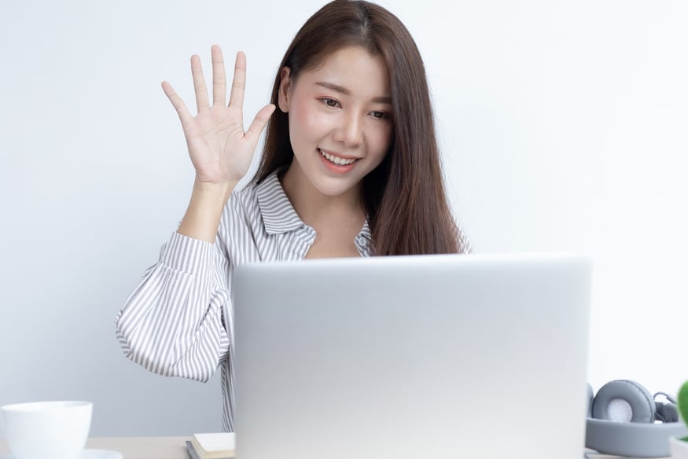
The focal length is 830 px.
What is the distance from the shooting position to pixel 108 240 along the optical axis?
218 cm

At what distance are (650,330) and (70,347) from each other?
1533mm

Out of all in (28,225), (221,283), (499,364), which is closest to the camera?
(499,364)

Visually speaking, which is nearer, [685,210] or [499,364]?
[499,364]

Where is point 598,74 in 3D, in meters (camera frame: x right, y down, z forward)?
(0.67, -0.41, 2.22)

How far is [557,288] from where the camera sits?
0.80 m

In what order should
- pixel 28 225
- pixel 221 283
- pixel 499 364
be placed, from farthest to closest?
pixel 28 225 > pixel 221 283 > pixel 499 364

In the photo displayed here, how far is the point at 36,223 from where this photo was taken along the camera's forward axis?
2.16 meters

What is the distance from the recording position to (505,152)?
2.21 m

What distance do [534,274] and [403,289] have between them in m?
0.13

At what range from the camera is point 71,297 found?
85.5 inches

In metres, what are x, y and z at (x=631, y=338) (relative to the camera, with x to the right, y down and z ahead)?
(0.75, 0.28, 2.21)

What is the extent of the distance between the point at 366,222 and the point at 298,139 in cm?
28

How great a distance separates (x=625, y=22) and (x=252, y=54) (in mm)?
992

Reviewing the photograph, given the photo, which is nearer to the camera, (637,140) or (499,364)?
(499,364)

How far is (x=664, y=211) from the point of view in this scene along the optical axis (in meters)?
2.22

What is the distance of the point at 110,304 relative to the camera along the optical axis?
2.18m

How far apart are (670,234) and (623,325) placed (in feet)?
0.88

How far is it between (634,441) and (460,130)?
129 cm

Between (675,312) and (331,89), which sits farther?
(675,312)

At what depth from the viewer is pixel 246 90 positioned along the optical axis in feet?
7.18

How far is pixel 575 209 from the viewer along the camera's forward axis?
2.21 meters

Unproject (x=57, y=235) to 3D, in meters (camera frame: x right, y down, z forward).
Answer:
(-0.76, 0.02, 2.17)
